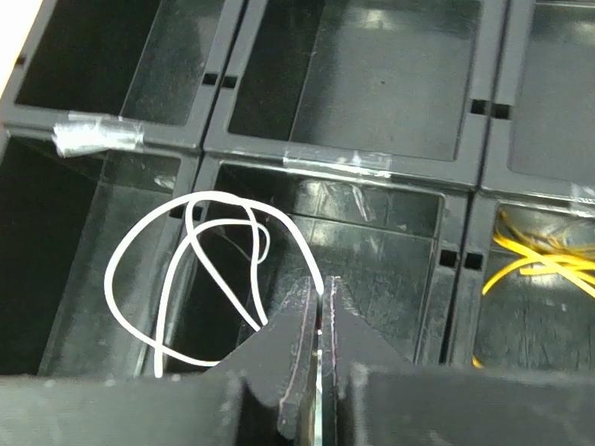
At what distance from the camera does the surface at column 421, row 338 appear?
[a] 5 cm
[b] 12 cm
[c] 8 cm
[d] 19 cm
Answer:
d
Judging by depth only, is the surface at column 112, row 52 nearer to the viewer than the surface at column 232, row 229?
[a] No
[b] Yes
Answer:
a
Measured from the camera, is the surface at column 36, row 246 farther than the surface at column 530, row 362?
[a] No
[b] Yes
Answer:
b
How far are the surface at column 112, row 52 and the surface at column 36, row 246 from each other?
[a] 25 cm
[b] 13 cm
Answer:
b
